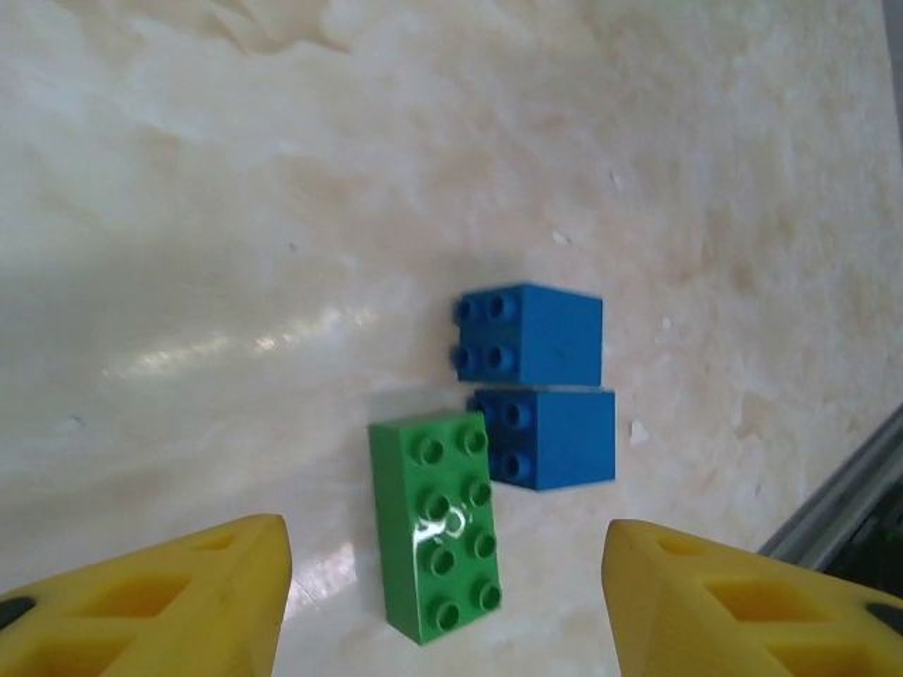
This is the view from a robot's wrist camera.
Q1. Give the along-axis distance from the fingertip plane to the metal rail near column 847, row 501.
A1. Approximately 23.4 centimeters.

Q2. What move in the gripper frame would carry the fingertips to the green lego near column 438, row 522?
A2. 0.2 centimeters left; 4.3 centimeters down; 5.0 centimeters forward.

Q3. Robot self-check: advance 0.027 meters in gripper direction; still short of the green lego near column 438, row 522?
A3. Yes

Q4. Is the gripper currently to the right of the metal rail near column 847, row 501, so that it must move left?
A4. No

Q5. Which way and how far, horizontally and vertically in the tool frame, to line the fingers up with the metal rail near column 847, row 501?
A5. 28.5 centimeters right; 20.0 centimeters down.

